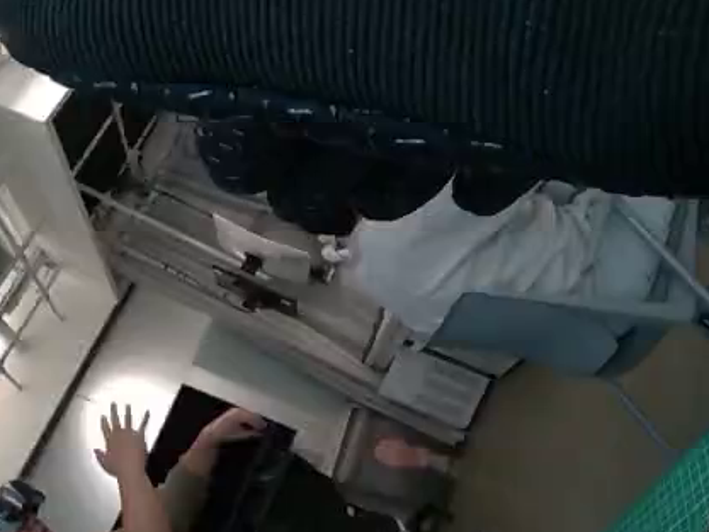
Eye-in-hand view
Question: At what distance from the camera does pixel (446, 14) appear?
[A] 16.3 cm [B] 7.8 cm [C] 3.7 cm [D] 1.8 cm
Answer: [B] 7.8 cm

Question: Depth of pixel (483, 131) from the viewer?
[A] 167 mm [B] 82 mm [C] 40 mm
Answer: [B] 82 mm

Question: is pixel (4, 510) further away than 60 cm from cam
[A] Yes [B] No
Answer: [A] Yes

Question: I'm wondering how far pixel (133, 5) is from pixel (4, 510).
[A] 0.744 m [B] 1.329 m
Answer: [B] 1.329 m

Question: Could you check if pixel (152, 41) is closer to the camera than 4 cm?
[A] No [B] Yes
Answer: [A] No

